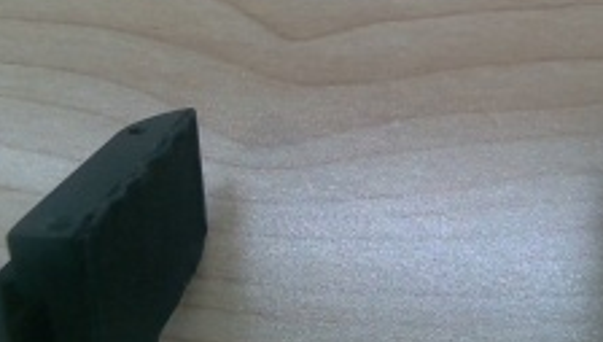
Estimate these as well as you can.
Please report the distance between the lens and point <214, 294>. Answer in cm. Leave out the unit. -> 10.6
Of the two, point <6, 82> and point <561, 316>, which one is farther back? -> point <6, 82>
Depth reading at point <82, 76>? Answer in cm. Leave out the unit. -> 12.6
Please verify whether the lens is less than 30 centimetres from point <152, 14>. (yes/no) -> Yes
